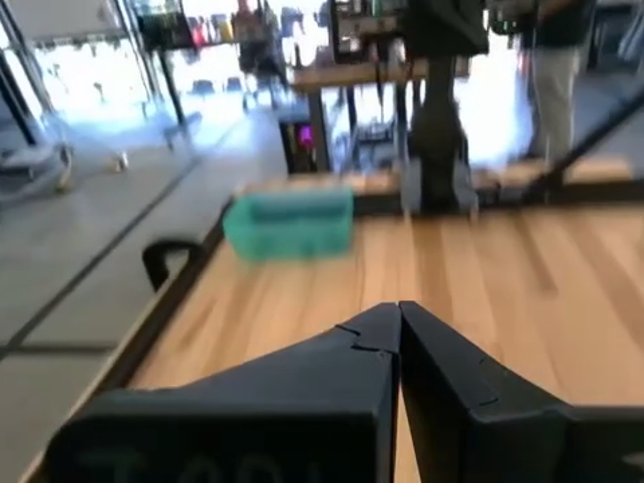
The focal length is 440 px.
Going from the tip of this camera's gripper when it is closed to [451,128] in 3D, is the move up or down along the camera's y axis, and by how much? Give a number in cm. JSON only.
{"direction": "up", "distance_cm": 19.2}

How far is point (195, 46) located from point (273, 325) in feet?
14.402

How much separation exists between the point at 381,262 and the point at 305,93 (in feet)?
4.900

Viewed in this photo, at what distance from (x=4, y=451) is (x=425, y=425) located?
188.2 cm

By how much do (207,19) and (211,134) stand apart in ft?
3.448

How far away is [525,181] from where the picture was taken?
0.707m

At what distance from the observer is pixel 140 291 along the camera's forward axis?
220.6cm

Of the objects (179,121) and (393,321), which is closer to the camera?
(393,321)

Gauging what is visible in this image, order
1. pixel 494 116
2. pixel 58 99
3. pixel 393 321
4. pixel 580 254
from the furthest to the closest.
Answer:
pixel 58 99 > pixel 494 116 > pixel 580 254 > pixel 393 321

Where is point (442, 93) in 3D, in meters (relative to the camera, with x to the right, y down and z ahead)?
(0.180, -0.222, 0.639)

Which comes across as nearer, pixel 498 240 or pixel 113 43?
pixel 498 240

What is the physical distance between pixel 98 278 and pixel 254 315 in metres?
2.136

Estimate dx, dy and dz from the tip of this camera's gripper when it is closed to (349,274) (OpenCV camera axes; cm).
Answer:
(2.1, 2.6, 49.9)

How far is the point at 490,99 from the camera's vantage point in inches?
122.30

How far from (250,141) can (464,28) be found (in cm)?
394.5

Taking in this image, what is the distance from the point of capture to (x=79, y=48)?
4.413 m

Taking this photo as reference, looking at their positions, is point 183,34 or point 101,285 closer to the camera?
point 101,285

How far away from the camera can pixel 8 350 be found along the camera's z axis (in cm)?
196.7

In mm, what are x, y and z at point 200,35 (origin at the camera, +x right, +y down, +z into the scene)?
(-1145, -1956, 4226)

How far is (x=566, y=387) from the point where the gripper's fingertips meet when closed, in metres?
0.380

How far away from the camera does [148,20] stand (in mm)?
4187

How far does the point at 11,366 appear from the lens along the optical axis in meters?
1.863

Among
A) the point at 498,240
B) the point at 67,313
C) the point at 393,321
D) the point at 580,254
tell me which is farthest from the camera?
the point at 67,313

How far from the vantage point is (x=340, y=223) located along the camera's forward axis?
63.4 centimetres

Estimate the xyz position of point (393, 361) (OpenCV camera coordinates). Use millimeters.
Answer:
(13, 21, 76)

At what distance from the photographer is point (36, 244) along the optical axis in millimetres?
2850

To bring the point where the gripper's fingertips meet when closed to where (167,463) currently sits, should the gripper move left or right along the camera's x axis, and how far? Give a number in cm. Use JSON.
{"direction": "left", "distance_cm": 3.1}
